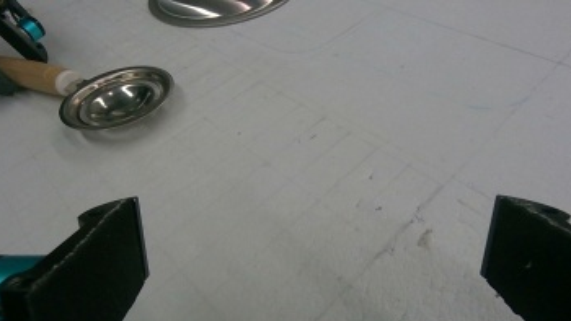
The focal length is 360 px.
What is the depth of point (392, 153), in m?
0.190
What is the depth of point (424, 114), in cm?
20.5
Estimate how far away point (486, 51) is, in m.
0.237
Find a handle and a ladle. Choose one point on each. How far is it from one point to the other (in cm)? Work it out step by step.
Handle: pixel (43, 77), depth ~ 25.1 cm
Ladle: pixel (108, 101), depth ~ 24.1 cm
Difference in the image plane ~ 5.6 cm
Depth difference = 25.1 - 24.1 = 1.0 cm
Distance = sqrt(difference in the image plane**2 + depth difference**2) = sqrt(5.6**2 + 1.0**2) = 5.7 cm
